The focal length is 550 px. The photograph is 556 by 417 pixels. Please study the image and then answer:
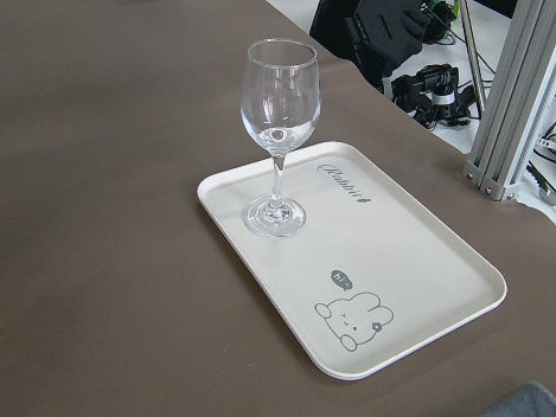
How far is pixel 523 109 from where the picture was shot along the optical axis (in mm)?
582

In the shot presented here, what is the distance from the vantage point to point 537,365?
0.48 meters

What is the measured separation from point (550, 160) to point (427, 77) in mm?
258

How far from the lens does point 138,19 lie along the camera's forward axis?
104.9cm

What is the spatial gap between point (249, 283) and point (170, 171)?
0.691 feet

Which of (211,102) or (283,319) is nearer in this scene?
(283,319)

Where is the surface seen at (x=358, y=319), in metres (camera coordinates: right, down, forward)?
(0.075, 0.103, 0.512)

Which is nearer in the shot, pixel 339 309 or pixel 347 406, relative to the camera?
pixel 347 406

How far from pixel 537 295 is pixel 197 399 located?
345 mm

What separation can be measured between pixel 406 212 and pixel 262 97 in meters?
0.24

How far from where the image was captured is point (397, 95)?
102.1 cm

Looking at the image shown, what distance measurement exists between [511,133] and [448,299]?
0.688ft

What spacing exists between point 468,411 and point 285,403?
0.489ft

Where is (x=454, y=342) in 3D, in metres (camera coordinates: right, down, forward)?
(0.160, 0.122, 0.496)

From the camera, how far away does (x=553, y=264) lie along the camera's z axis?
1.894ft

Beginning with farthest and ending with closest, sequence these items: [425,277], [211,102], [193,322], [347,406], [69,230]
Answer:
[211,102], [69,230], [425,277], [193,322], [347,406]

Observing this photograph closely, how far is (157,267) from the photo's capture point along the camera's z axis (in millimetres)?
555

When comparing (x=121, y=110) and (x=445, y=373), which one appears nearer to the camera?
(x=445, y=373)

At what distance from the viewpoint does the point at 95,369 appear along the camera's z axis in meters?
0.46

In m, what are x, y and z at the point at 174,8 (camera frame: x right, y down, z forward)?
(-0.207, -0.401, 1.096)

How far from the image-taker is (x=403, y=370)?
1.551ft

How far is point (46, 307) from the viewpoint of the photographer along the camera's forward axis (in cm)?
51.1

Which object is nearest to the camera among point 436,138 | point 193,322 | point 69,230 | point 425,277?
point 193,322
